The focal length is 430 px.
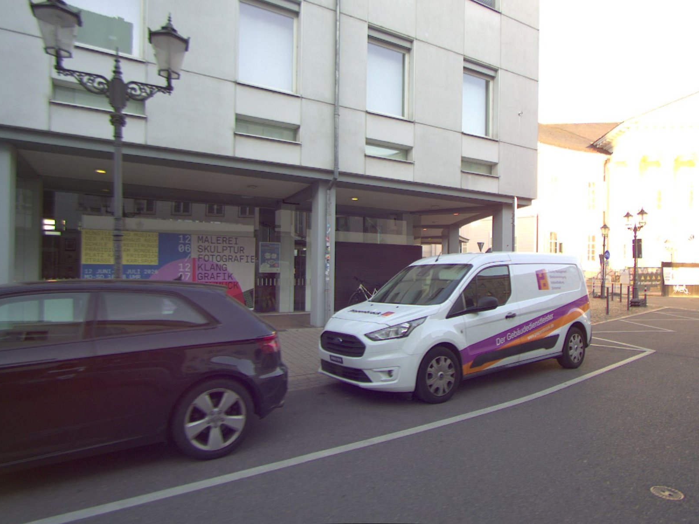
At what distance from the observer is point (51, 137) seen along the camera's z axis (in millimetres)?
8098

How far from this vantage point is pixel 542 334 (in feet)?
20.4

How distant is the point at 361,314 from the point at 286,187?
7.56 m

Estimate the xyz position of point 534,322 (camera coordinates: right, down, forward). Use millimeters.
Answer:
(2667, 844, 6041)

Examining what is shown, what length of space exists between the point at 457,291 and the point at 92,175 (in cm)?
964

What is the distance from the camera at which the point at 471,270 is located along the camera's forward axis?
551 centimetres

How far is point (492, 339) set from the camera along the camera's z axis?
5.46 meters

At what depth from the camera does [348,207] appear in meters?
15.3

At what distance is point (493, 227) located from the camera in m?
13.8

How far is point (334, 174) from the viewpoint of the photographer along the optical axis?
1049cm

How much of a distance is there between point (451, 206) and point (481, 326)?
31.3ft

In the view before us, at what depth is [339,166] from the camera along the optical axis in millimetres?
10559

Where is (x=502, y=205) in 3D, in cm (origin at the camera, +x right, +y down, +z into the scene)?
(494, -177, 1362)

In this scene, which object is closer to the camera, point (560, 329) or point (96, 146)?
point (560, 329)

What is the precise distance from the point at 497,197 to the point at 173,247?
31.3 ft

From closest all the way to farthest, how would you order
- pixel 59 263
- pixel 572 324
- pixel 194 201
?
pixel 572 324 < pixel 194 201 < pixel 59 263

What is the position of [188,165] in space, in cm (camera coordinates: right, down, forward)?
(-355, -204, 975)

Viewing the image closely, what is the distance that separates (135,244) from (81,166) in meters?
2.17

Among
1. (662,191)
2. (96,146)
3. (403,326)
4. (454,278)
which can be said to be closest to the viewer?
(403,326)

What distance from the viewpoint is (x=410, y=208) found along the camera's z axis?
1511 centimetres

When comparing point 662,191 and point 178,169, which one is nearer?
point 178,169

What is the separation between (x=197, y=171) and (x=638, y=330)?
36.7 ft

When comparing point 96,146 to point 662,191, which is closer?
point 96,146
